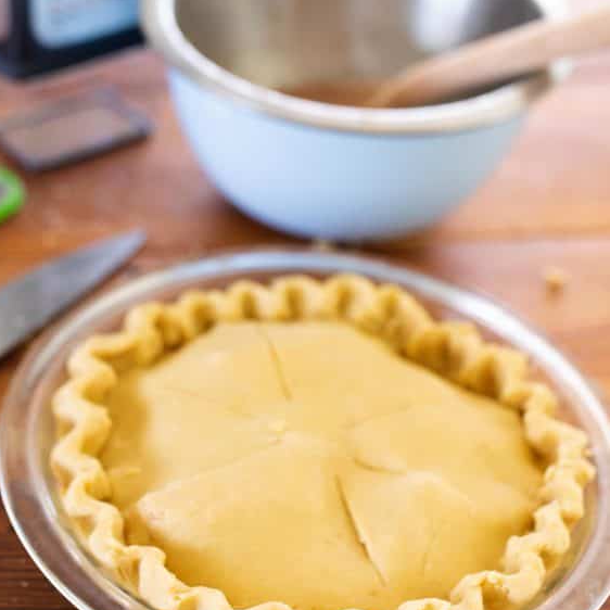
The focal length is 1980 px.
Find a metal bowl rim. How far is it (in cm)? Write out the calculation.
Pixel: (331, 113)
Opposite edges: (141, 10), (571, 66)
Size in the image = √((571 - 141)² + (66 - 10)²) = 434 px
Physical size ≈ 22.4 cm
Depth = focal length × physical size / size in the image = 1980 × 22.4 / 434 = 102.2 cm
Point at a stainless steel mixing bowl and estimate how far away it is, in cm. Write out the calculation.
Pixel: (339, 38)
Opposite edges: (152, 45), (556, 80)
Size in the image = √((556 - 152)² + (80 - 45)²) = 406 px
Physical size ≈ 22.5 cm
Depth = focal length × physical size / size in the image = 1980 × 22.5 / 406 = 109.7 cm
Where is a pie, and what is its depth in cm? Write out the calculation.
Pixel: (318, 470)
Opposite edges: (60, 430), (580, 510)
Size in the image = √((580 - 60)² + (510 - 430)²) = 526 px
Physical size ≈ 22.6 cm
Depth = focal length × physical size / size in the image = 1980 × 22.6 / 526 = 85.1 cm
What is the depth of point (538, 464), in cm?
88.1
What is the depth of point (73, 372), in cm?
90.2
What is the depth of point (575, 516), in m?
0.841
